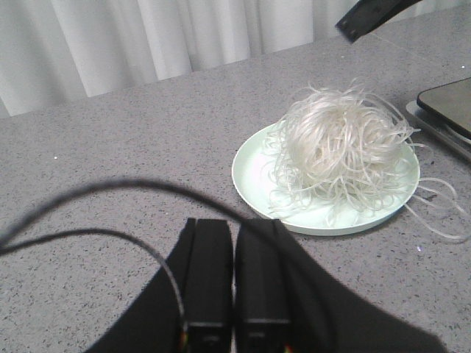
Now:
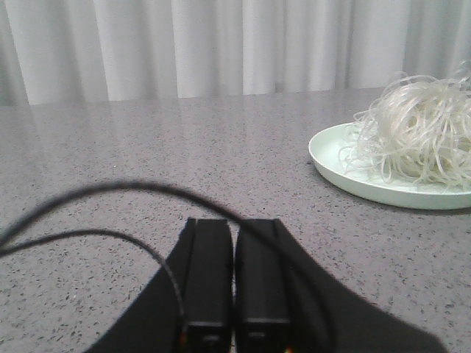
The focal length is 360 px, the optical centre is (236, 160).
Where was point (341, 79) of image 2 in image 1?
[255, 46]
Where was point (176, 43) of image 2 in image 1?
[69, 42]
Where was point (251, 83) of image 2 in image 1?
[164, 69]
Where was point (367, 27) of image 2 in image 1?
out of view
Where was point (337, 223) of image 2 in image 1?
hidden
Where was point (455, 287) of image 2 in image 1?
hidden
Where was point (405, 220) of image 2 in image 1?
[323, 255]
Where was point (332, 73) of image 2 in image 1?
[245, 43]
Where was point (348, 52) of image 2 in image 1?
[257, 17]
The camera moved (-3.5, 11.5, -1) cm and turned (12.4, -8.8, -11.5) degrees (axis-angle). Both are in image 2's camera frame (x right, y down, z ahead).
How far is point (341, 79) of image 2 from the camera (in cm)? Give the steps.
Same point in image 1: (255, 46)
Lens distortion: small
Without the rotation = (255, 46) rotated by (-12.4, 8.8, 11.5) degrees = (324, 137)
Shift in y = 137 - 79 = 58 px
Pixels from centre = 137 - 160 = -23 px
Depth = (focal length * move down - pixels from centre * move ahead) / shift = (360 * 11.5 - (-23) * (-1)) / 58 = (4140 - 23) / 58 = 4117 / 58 = 71.0 cm
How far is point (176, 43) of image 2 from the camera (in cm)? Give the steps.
Same point in image 1: (69, 42)
Lens distortion: small
Without the rotation = (69, 42) rotated by (-12.4, 8.8, 11.5) degrees = (155, 105)
Shift in y = 105 - 43 = 62 px
Pixels from centre = 105 - 160 = -55 px
Depth = (focal length * move down - pixels from centre * move ahead) / shift = (360 * 11.5 - (-55) * (-1)) / 62 = (4140 - 55) / 62 = 4085 / 62 = 65.9 cm
